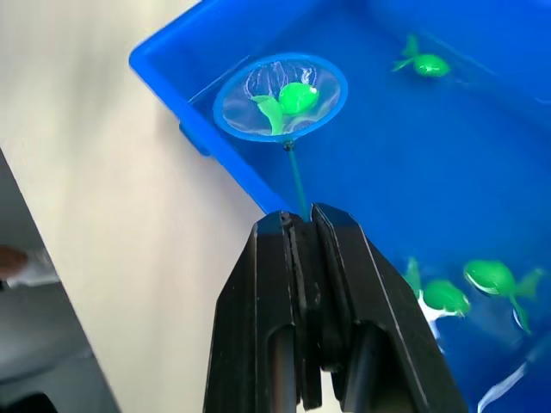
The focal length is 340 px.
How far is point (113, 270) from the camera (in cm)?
26.4
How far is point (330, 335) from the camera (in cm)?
6.0
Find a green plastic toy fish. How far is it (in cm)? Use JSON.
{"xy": [292, 100], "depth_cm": 19.4}
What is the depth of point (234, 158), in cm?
19.9
